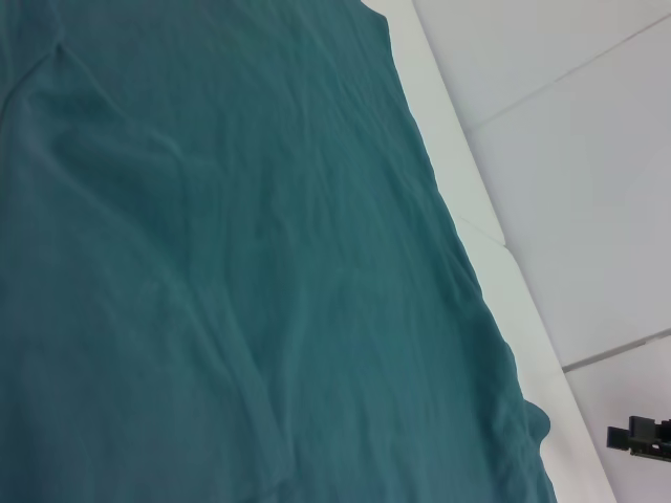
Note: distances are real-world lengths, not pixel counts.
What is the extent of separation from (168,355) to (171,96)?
150 millimetres

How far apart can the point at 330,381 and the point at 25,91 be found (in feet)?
0.663

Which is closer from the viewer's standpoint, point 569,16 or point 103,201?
point 103,201

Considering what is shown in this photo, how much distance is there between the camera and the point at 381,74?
2.270ft

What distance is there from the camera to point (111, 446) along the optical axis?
207mm

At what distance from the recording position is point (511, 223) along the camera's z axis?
89.2 centimetres

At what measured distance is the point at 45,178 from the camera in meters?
0.232

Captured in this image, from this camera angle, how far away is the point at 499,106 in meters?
0.933

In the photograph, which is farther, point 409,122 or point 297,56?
point 409,122

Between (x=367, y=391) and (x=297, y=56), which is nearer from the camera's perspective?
(x=367, y=391)

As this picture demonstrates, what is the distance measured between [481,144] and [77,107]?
0.761 m

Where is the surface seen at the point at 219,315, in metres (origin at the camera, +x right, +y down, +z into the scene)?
(-0.049, 0.027, 0.288)

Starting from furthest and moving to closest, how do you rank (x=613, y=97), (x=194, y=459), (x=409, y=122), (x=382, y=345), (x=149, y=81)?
1. (x=613, y=97)
2. (x=409, y=122)
3. (x=382, y=345)
4. (x=149, y=81)
5. (x=194, y=459)

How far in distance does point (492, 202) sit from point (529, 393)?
341 millimetres

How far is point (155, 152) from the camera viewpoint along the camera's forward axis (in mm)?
291

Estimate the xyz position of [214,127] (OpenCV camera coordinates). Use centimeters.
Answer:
(-6.4, -7.2, 36.0)

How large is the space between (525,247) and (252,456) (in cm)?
68.5

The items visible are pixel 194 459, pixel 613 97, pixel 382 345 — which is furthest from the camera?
pixel 613 97

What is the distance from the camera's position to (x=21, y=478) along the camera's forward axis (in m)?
0.177

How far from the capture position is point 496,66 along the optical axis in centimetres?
94.5

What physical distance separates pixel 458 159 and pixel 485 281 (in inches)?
8.49

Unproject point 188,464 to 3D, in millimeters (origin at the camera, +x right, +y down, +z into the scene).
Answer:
(-51, 76, 233)

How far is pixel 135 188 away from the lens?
271 mm
